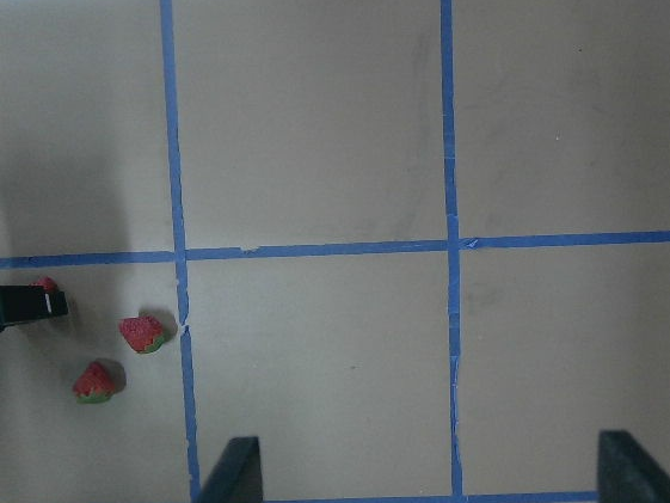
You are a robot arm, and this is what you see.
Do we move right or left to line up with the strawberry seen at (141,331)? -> Left
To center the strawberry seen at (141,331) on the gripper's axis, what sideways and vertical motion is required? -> Left by 22.3 centimetres / down by 4.7 centimetres
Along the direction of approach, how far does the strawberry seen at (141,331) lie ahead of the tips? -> 30.8 centimetres
